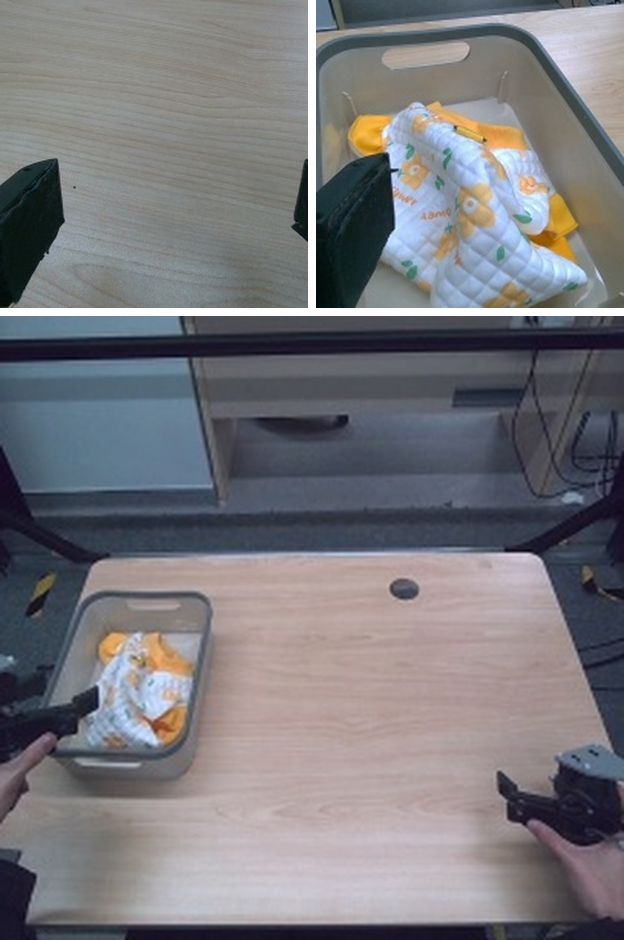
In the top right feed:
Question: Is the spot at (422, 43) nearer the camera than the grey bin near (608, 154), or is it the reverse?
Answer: The grey bin near (608, 154), I think.

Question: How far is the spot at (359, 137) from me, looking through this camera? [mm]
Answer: It's roughly 306 millimeters from the lens.

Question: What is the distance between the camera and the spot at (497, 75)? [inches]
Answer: Depth: 13.8 inches.

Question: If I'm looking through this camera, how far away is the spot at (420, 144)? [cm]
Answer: Estimated at 25.7 centimeters.

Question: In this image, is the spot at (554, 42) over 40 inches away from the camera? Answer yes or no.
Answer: no

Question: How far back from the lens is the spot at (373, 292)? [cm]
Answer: Its depth is about 23.7 centimeters.

